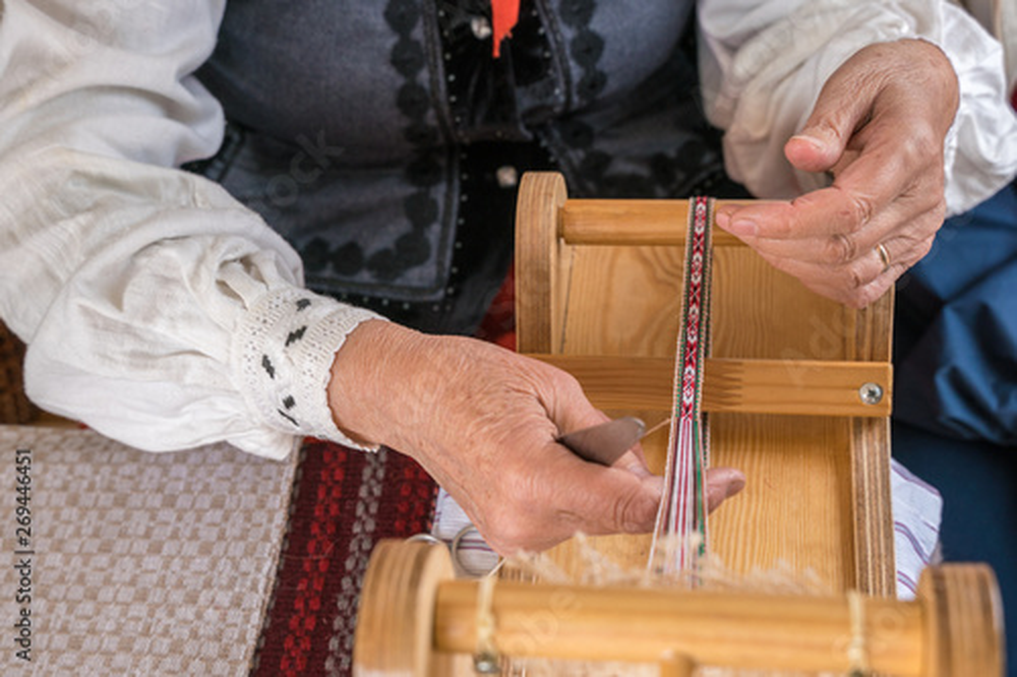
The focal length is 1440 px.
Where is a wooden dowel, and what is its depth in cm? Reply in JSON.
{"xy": [682, 627], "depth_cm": 51.5}
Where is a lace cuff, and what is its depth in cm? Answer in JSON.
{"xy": [293, 360], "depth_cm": 72.2}
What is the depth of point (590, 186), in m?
0.97
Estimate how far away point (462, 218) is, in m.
0.94
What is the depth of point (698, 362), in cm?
73.7
